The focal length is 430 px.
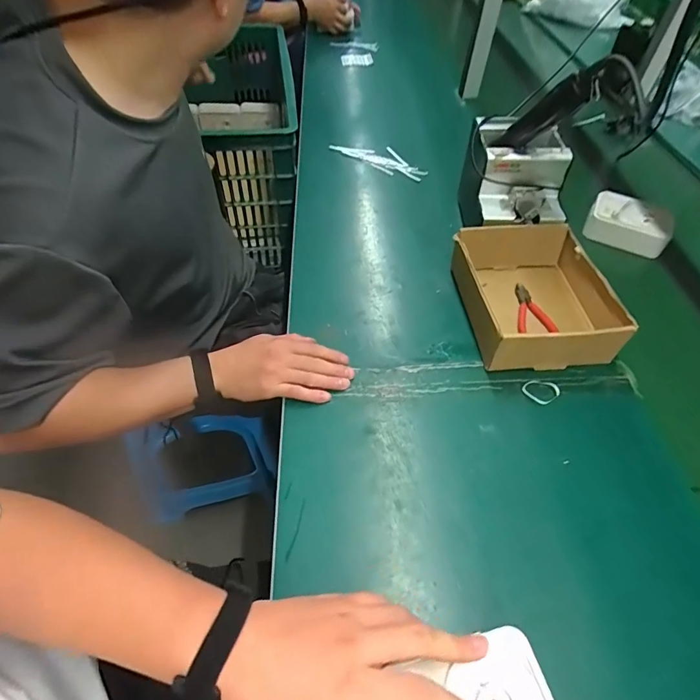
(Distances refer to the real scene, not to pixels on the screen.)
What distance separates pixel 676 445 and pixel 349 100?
1422mm

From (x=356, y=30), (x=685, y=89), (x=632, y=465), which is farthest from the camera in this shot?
(x=356, y=30)

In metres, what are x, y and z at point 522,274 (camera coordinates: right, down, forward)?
(0.270, -0.119, 0.675)

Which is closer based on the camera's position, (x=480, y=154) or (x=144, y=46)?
(x=144, y=46)

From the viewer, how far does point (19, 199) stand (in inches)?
14.65

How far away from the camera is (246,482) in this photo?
1081 millimetres

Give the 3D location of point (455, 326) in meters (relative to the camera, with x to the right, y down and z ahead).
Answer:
(0.147, -0.033, 0.602)

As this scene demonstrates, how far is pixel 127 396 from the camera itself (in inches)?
18.53

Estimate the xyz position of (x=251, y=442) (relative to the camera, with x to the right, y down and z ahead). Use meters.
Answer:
(-0.232, 0.218, 1.015)

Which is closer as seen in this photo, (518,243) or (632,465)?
(632,465)

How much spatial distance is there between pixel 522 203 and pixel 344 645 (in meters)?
0.59

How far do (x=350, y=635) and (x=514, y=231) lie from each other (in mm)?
565

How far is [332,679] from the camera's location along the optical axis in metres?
0.29

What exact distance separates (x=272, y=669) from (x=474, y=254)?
0.57 meters

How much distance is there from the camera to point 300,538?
1.415 ft

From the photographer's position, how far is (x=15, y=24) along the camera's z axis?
42.0 cm

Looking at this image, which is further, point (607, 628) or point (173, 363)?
point (173, 363)

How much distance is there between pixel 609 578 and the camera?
0.41 metres

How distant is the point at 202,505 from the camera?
42.51 inches

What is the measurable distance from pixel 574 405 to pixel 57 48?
64.3 centimetres

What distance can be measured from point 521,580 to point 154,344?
59.7cm

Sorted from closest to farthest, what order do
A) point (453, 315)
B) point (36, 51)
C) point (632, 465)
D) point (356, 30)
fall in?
point (36, 51)
point (632, 465)
point (453, 315)
point (356, 30)

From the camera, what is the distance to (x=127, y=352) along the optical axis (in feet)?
2.27
